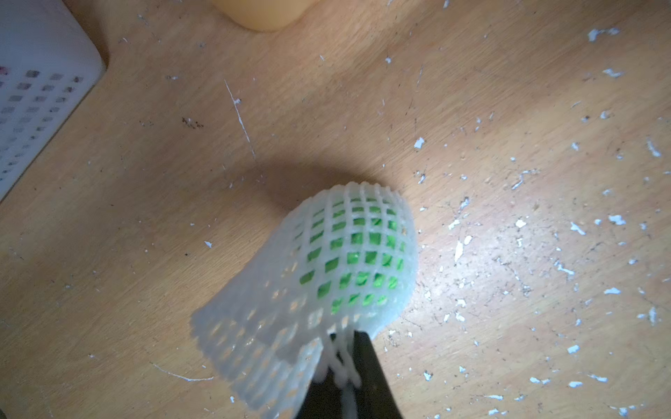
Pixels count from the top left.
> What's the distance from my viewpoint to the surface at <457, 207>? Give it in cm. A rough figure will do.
17
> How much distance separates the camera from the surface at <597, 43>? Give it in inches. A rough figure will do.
6
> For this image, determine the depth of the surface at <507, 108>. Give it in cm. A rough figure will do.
16
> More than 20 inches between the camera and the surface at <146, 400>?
No.
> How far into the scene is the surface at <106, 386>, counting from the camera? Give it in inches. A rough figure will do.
10
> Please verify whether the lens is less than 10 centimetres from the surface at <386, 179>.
No.
